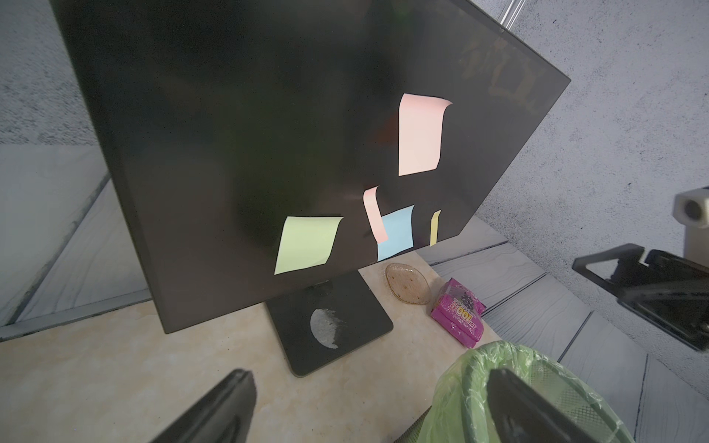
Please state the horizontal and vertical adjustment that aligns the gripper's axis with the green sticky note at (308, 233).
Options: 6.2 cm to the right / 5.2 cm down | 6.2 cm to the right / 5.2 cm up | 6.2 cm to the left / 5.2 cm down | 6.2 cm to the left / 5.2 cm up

6.2 cm to the left / 5.2 cm down

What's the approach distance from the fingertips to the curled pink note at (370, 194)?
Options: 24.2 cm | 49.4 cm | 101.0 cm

24.2 cm

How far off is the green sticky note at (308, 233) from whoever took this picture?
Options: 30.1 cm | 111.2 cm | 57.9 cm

30.1 cm

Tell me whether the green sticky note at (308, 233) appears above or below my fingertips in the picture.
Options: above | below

above

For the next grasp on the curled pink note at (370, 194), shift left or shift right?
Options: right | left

right

